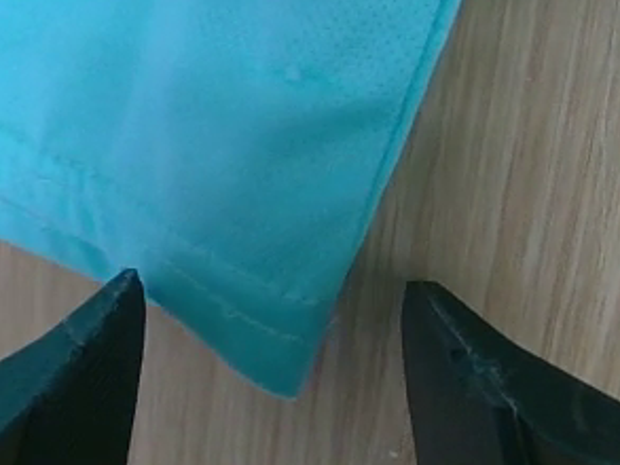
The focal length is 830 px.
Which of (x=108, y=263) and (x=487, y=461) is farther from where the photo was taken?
(x=108, y=263)

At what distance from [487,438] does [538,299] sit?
65 mm

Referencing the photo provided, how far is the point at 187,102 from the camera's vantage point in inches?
5.81

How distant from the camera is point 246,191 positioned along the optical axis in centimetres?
14.4

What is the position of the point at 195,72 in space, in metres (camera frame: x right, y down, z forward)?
(-0.020, -0.028, 0.146)

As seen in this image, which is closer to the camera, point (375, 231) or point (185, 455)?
point (375, 231)

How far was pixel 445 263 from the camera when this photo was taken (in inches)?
5.96

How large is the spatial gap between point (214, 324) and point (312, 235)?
2.6 centimetres

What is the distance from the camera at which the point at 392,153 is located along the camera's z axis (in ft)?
0.431

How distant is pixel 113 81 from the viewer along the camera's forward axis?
159mm

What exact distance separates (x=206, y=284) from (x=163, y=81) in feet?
0.124

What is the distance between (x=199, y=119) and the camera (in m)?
0.146

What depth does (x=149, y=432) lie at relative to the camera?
0.181m

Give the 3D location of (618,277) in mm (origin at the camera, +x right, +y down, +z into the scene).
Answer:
(53, 8, 142)

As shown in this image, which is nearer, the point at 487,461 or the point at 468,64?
the point at 487,461

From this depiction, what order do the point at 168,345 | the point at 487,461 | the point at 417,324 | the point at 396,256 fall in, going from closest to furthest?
the point at 487,461
the point at 417,324
the point at 396,256
the point at 168,345

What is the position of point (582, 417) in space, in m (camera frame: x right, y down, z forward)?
(0.028, 0.019, 0.086)

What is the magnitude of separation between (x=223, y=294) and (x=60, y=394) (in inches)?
2.32

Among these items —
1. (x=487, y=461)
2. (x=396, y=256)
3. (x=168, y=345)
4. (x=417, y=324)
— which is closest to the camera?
(x=487, y=461)

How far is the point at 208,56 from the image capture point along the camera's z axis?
0.471 feet

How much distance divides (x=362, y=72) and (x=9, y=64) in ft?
0.269

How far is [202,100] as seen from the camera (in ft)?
0.477
